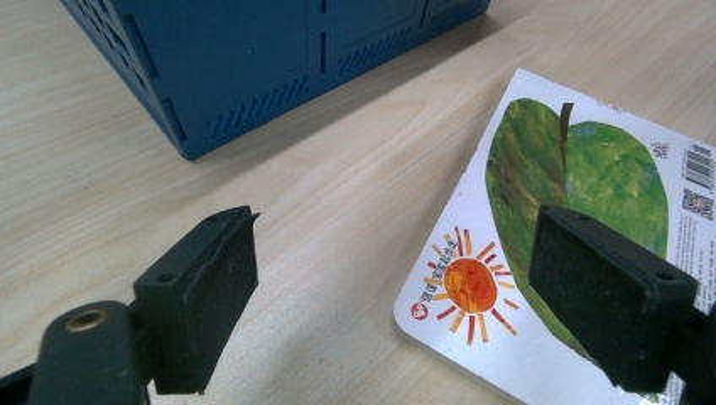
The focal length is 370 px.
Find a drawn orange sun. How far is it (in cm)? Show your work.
Position in the image: (466, 274)
Endpoints: (455, 228), (483, 341)
Size in pixels = √((483 − 455)² + (341 − 228)²) = 116 px
Actual size ≈ 4.8 cm
Depth = focal length × actual size ÷ size in pixels = 370 × 4.8 ÷ 116 = 15.3 cm
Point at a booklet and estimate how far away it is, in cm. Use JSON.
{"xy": [622, 171], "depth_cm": 18.9}
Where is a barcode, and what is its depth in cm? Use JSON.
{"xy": [699, 162], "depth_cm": 19.8}
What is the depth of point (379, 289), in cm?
15.8
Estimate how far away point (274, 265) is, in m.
0.159
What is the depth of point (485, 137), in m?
0.194
